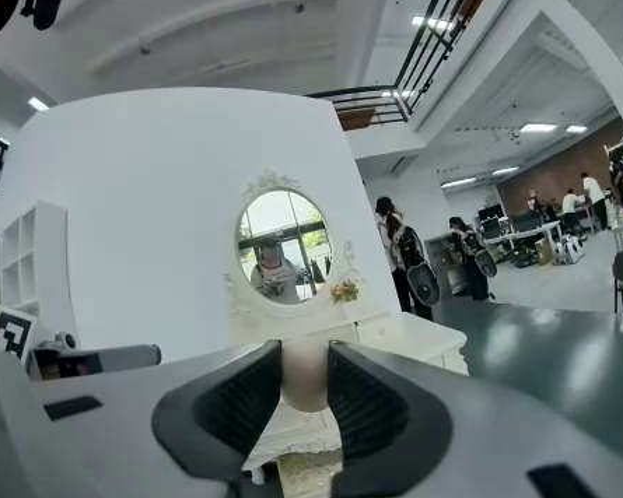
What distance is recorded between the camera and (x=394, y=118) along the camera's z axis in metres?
2.95

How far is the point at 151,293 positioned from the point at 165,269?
0.453 feet

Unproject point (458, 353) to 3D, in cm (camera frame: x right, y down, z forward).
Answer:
(46.8, 34.0, 56.1)

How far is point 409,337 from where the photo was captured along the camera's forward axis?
0.70m

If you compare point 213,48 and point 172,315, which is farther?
point 213,48

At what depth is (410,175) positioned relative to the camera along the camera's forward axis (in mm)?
4022

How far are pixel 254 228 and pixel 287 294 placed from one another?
1.165 ft

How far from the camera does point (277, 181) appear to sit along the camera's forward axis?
990 mm

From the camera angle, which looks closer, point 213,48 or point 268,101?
point 268,101

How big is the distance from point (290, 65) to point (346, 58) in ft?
4.15

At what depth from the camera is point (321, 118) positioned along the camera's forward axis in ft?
3.60

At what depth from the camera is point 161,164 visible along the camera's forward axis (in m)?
0.94

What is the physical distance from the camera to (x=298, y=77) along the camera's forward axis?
13.383 ft

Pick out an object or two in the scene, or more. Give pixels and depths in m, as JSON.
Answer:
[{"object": "sponge", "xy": [304, 379], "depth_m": 0.110}, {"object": "vanity", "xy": [412, 342], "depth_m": 0.668}]

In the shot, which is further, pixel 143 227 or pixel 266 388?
pixel 143 227

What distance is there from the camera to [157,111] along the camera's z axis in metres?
0.99

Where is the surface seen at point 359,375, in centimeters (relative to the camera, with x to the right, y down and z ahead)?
(2.1, 5.6, 8.5)

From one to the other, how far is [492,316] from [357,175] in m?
2.41
